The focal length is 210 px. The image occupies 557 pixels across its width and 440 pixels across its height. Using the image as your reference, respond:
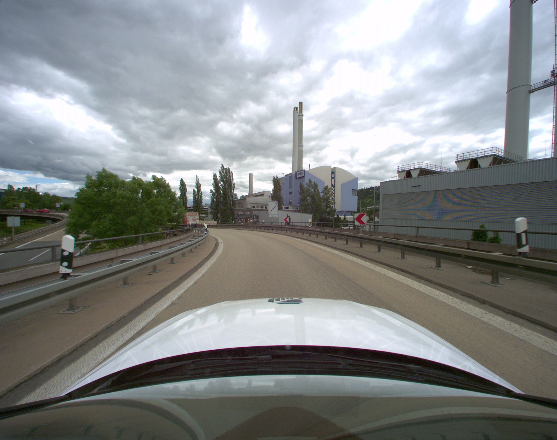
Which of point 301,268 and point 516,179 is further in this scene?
point 516,179

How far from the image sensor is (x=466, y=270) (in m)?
5.06

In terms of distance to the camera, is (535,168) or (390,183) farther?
(390,183)

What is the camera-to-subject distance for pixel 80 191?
1555 cm

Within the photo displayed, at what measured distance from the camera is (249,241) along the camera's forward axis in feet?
50.8

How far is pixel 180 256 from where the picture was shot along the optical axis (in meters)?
8.38

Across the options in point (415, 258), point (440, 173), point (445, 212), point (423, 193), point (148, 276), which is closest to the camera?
point (148, 276)

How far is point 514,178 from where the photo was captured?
27.1 meters

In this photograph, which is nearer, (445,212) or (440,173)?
(445,212)

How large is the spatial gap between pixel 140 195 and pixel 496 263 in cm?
2296

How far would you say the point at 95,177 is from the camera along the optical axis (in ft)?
52.8

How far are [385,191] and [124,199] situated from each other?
144ft

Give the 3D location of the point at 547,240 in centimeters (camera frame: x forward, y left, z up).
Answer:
(2468, -3137, -255)

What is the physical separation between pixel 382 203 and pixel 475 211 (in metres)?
15.5

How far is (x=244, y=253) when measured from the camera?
32.5 feet

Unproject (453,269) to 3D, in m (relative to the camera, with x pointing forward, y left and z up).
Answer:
(5.20, -4.27, -1.25)

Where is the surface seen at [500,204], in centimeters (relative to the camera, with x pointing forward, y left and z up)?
(2825, -2957, 187)

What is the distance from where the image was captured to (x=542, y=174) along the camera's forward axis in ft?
82.2

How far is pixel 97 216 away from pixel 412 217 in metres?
44.4

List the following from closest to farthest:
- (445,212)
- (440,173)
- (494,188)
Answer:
(494,188), (445,212), (440,173)

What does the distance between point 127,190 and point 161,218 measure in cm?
301

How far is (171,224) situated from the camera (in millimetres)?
19177

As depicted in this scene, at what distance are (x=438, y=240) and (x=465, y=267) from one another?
1330mm
